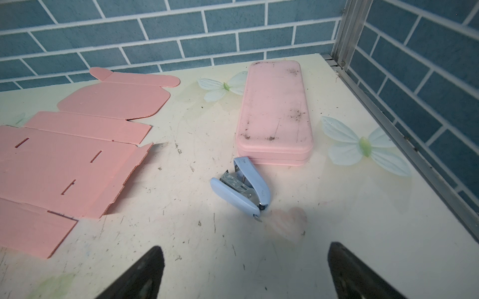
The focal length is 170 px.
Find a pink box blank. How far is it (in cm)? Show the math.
Location: (273, 131)
Opposite edges: (240, 113), (308, 113)
Size in pixels = 308 - 240 = 68 px
Real size ~ 8.6 cm
Depth = focal length * real size / size in pixels = 170 * 8.6 / 68 = 21.5 cm
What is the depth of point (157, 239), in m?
0.164
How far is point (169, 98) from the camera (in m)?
0.309
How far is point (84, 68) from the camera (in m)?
0.388
